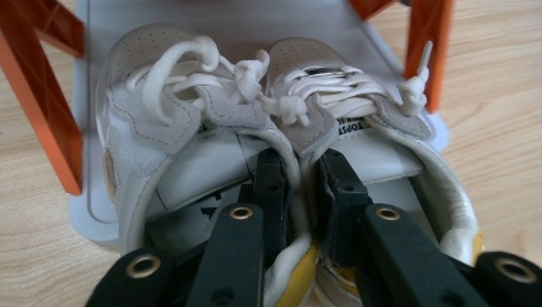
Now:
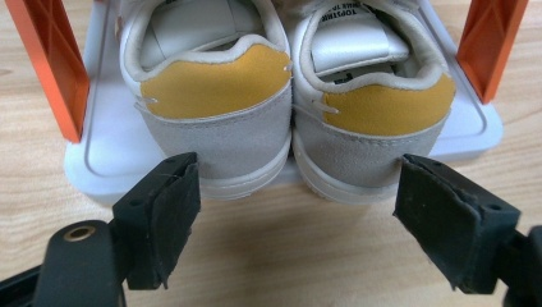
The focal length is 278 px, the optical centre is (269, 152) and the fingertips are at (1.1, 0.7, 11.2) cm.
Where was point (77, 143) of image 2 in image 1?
[79, 195]
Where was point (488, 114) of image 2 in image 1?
[436, 122]
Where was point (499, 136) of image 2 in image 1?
[446, 139]
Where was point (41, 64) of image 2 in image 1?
[42, 129]
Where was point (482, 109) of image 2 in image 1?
[430, 118]
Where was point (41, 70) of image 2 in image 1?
[43, 134]
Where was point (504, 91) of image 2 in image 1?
[445, 99]
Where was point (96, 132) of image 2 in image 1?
[94, 182]
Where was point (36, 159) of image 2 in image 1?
[38, 214]
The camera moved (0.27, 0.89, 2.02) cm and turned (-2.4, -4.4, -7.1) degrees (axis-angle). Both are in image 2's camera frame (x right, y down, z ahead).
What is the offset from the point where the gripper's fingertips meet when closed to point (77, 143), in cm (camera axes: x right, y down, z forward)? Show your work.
In image 1: (79, 195)
Lens distortion: small
Corrected for the turn = (79, 195) rotated by (2.4, 4.4, 7.1) degrees = (107, 160)
Disparity in x = 107 - 77 = 30 px
Pixels from centre = 107 - 269 = -162 px
Depth = (focal length * move right - pixels from centre * move ahead) / disparity = (278 * 0.27 - (-162) * 2.02) / 30 = (75.06 - (-327.24)) / 30 = 402.3 / 30 = 13.4 cm
Right of the camera = (x - centre x) * depth / focal length = (77 - 269) * 13.4 / 278 = -9.3 cm
Down from the camera = (y - centre y) * depth / focal length = (143 - 152) * 13.4 / 278 = -0.4 cm
Offset = (right, down, depth) - fingertips = (-9.3, -0.4, 13.4) - (1.1, 0.7, 11.2) = (-10.4, -1.1, 2.2) cm
Is that point where the fingertips would close? no
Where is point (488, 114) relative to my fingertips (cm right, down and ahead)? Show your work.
In image 1: (436, 122)
Lens distortion: small
Corrected for the turn = (436, 122) rotated by (2.4, 4.4, 7.1) degrees = (471, 132)
Disparity in y = 132 - 114 = 18 px
Pixels from centre = 132 - 152 = -20 px
Depth = (focal length * move down - pixels from centre * move ahead) / disparity = (278 * 0.89 - (-20) * 2.02) / 18 = (247.42 - (-40.4)) / 18 = 287.82 / 18 = 16.0 cm
Right of the camera ≈ 12.8 cm
Down from the camera ≈ -2.2 cm
Offset = (right, down, depth) - fingertips = (12.8, -2.2, 16.0) - (1.1, 0.7, 11.2) = (11.7, -2.9, 4.8) cm
Is that point where the fingertips would close? no
